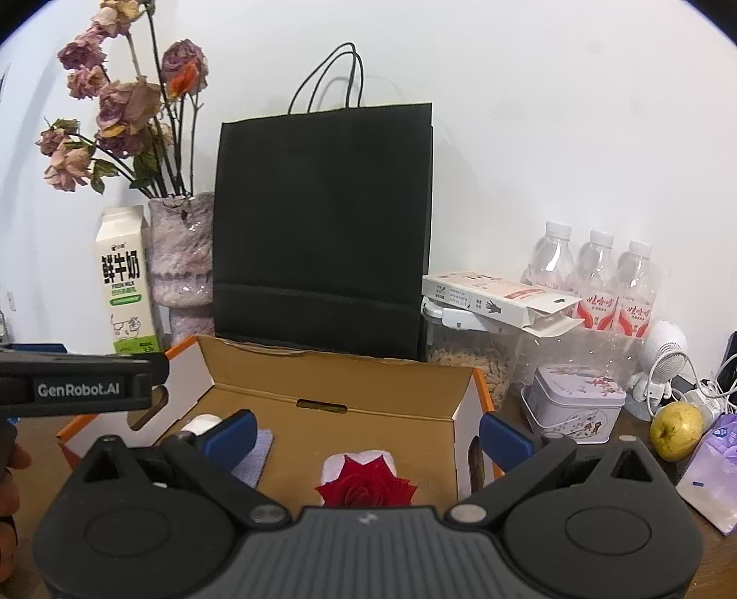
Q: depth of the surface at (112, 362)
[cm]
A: ~10.2 cm.
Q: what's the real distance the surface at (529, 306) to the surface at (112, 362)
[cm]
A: ~29.8 cm.
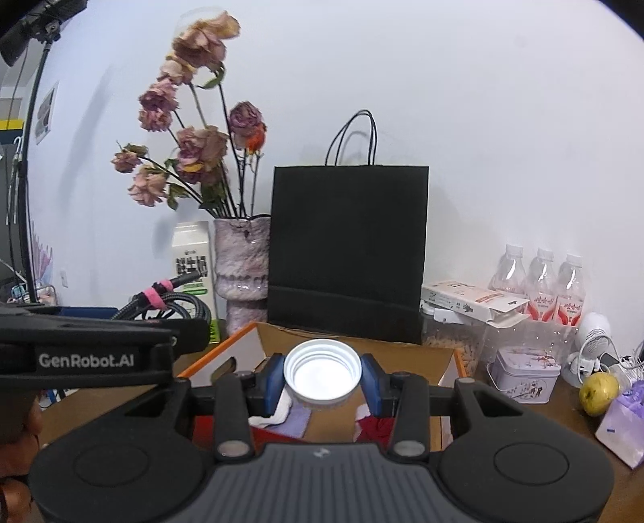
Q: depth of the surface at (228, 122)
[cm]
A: ~37.5 cm.
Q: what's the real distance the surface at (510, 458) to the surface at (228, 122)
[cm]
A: ~46.9 cm.
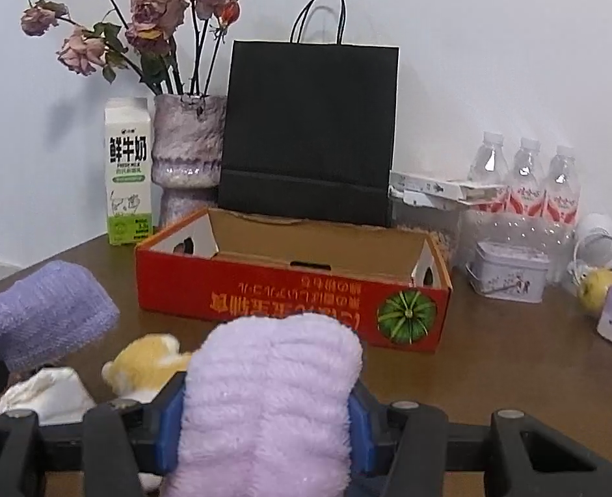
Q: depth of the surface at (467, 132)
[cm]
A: ~73.7 cm.
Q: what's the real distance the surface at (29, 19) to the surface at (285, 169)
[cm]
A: ~49.9 cm.
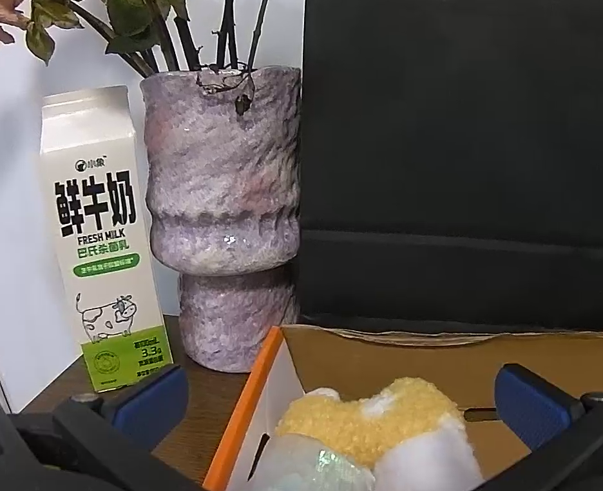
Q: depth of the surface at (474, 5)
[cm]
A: ~26.6 cm.
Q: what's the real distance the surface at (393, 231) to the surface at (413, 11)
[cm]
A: ~14.8 cm.
